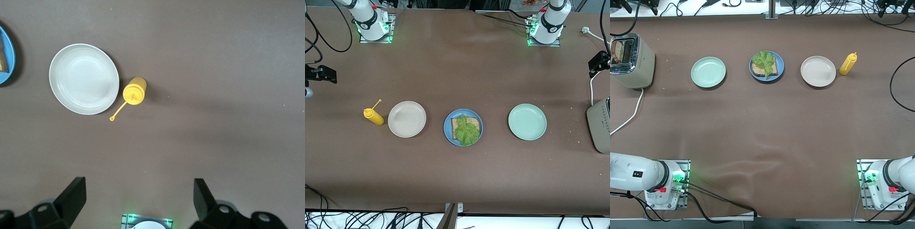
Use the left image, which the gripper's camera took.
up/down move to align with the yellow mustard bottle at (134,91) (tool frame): Up by 3.3 inches
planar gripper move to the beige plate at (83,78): Left by 7.5 inches; up by 4.8 inches
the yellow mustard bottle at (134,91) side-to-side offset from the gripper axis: Left by 1.1 inches
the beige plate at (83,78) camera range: 21.1 inches
